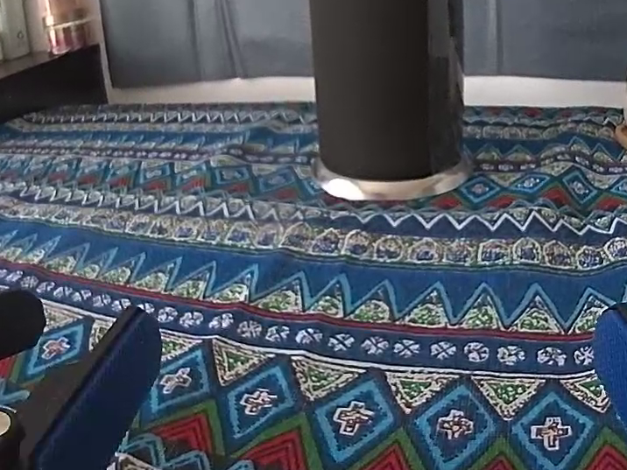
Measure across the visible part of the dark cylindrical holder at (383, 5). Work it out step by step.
Actual size ≈ 10.0 cm
Opposite edges: (314, 75), (462, 69)
Size in pixels = √((462 - 314)² + (75 - 69)²) = 148 px
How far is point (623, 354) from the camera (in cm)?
9.4
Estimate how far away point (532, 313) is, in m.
0.232
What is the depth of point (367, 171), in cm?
36.1
